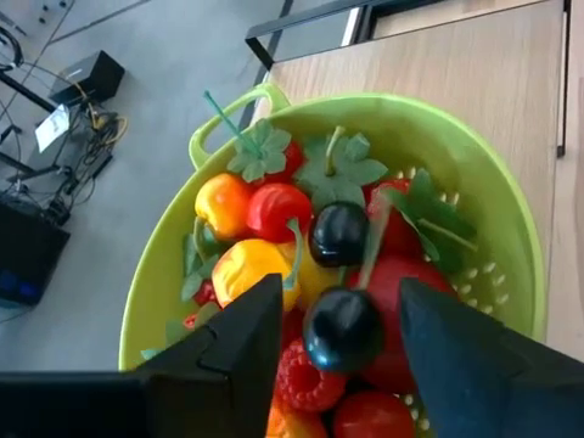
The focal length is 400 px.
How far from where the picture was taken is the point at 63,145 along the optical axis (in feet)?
9.160

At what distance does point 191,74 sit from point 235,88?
1.591 feet

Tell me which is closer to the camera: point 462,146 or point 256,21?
point 462,146

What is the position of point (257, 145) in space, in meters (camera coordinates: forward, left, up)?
(0.170, 0.015, 0.032)

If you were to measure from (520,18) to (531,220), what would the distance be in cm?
17.5

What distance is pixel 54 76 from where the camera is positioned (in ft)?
11.105

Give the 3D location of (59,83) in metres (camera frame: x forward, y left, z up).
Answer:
(2.993, 1.742, 1.015)

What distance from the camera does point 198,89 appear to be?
233.8cm

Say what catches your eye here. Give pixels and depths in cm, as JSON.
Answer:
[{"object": "fruit", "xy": [314, 280], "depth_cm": 14.5}, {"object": "bowl", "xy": [497, 231], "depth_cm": 12.5}]

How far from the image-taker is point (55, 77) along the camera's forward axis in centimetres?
329.2

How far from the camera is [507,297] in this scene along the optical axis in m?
0.122

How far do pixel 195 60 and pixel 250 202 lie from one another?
103.83 inches

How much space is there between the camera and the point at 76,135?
9.319ft

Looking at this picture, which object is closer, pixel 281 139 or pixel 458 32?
pixel 281 139

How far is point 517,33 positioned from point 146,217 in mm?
2022

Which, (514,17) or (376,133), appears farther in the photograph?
(514,17)

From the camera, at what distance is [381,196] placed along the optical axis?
0.145m

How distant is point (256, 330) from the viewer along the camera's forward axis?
74 millimetres
